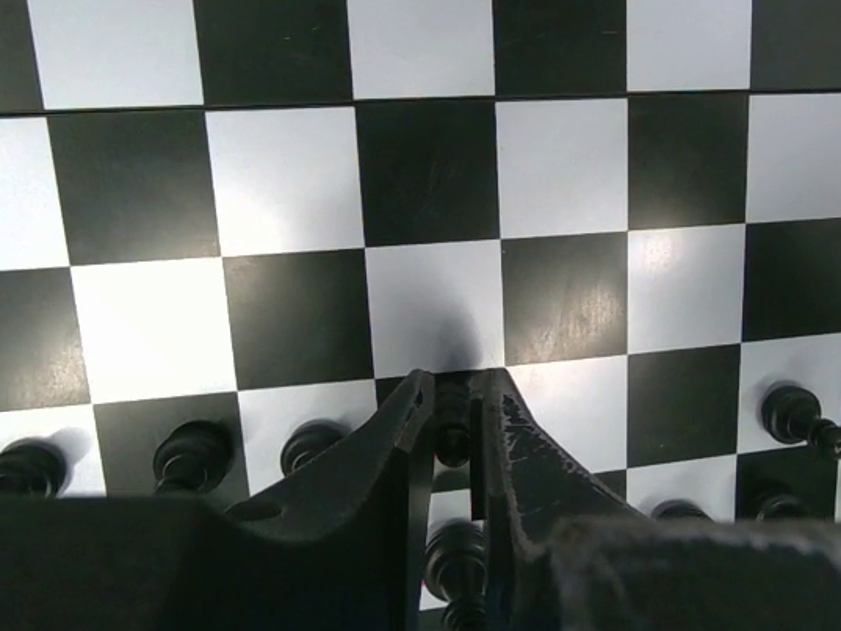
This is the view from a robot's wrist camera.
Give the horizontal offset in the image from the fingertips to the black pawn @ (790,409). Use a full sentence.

Seen from the wrist camera, the black pawn @ (790,409) is offset from the fingertips by 8.4 cm right.

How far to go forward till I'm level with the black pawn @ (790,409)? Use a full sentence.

The approach depth from the fingertips to the black pawn @ (790,409) is about 1.1 cm.

